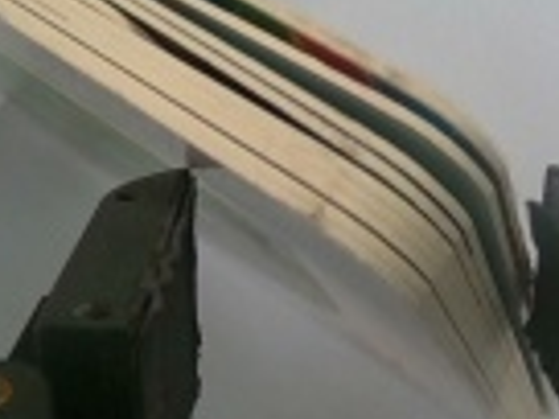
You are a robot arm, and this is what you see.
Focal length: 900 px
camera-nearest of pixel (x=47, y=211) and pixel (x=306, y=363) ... Pixel (x=306, y=363).
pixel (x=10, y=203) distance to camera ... 242mm.
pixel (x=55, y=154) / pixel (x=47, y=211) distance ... 20mm.
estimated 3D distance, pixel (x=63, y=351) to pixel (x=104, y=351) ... 3mm.
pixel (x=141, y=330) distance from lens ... 74mm.
